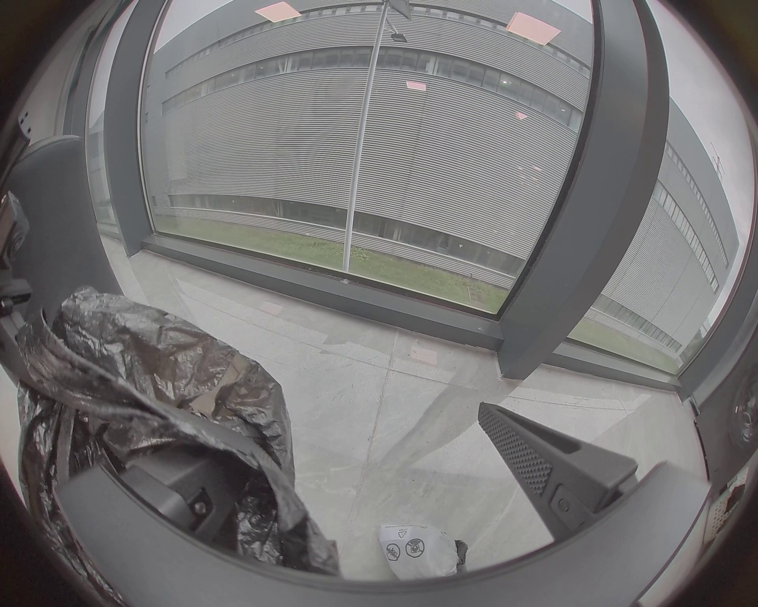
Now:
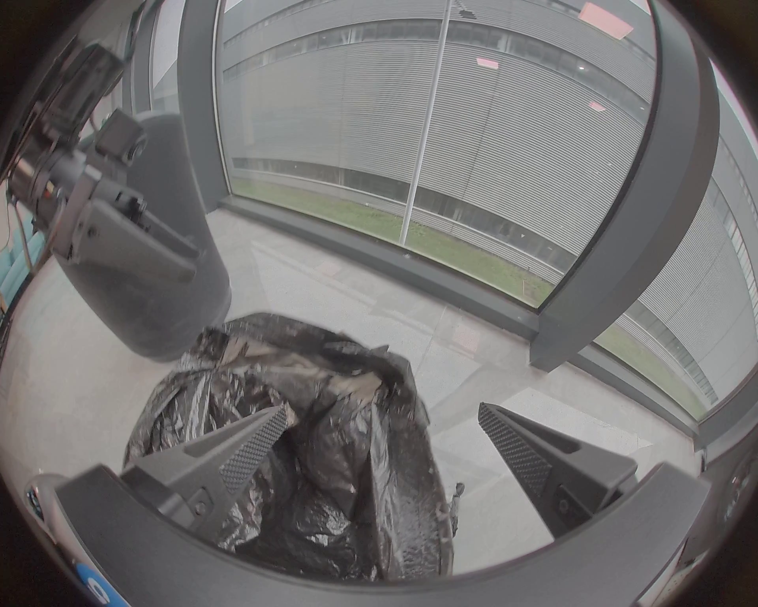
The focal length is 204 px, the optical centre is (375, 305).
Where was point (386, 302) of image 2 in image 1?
[329, 337]
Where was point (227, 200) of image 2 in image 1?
[151, 239]
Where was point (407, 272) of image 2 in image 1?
[349, 299]
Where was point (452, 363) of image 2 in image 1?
[417, 396]
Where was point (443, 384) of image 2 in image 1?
[411, 423]
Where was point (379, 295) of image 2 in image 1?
[321, 331]
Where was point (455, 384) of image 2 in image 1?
[426, 420]
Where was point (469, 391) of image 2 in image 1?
[443, 424]
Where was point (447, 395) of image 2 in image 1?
[420, 435]
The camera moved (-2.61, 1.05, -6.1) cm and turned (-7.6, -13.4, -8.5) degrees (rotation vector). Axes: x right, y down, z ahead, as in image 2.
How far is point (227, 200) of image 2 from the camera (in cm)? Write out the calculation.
Match in image 1: (151, 239)
Lens distortion: too large to triangulate
Depth by eye ≈ 76.9 cm
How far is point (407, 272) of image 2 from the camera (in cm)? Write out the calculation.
Match in image 1: (349, 299)
Lens distortion: small
With the camera's turn undone = (349, 299) rotated by (7.6, 13.4, 8.5) degrees = (400, 271)
Disparity in x = 400 - 407 = -7 px, too small to triangulate
Depth by eye ≈ 51.1 cm
